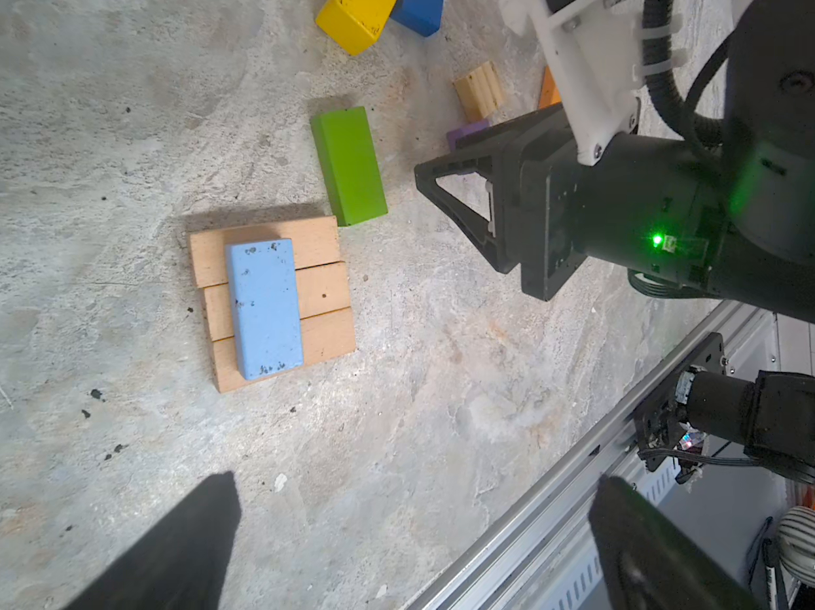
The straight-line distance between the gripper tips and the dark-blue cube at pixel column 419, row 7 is 26cm.
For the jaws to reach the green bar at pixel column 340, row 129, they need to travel 4cm left, 3cm up and 19cm forward.
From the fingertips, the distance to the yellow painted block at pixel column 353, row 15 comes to 22cm.
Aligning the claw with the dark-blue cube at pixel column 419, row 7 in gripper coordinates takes 1cm right and 9cm up.
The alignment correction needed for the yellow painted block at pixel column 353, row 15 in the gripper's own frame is 3cm left and 9cm up.
